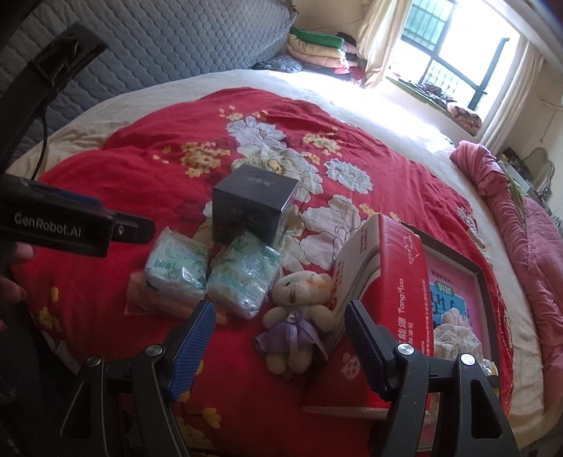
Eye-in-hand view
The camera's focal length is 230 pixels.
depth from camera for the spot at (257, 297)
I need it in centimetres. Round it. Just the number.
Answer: 20
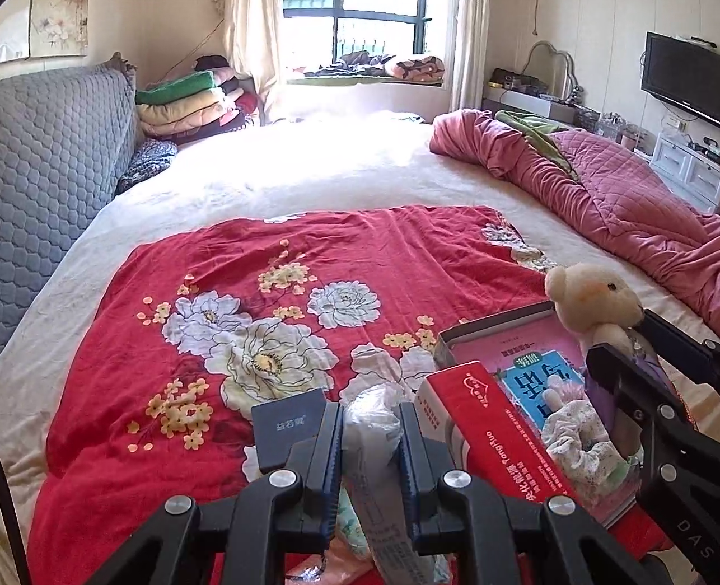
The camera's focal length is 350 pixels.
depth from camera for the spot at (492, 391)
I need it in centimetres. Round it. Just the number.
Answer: 28
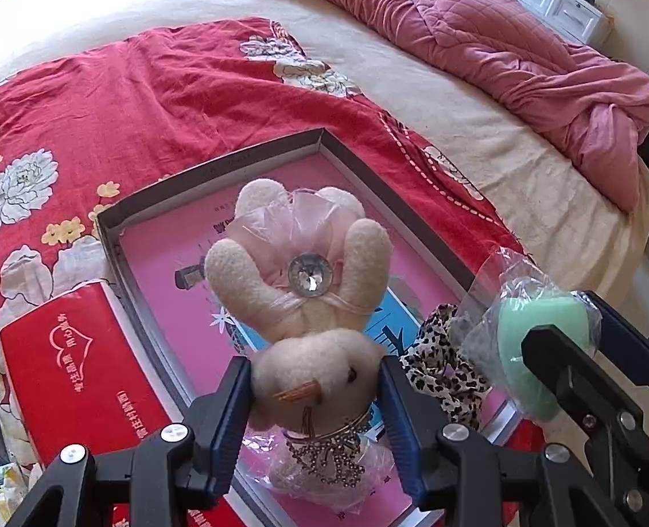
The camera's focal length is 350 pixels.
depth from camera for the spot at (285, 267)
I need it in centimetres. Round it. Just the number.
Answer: 12
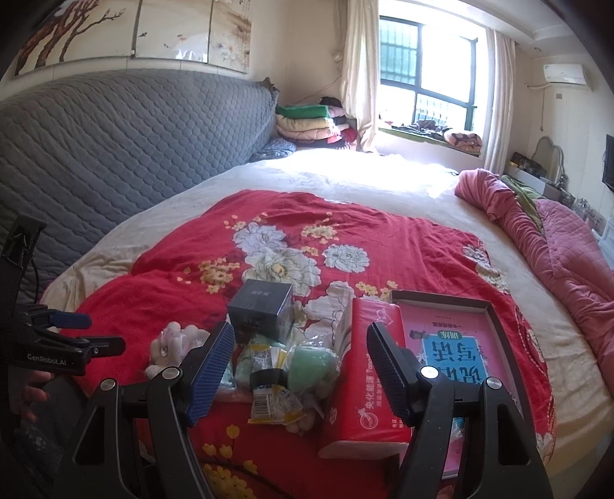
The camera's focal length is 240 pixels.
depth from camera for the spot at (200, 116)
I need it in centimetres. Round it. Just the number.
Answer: 89
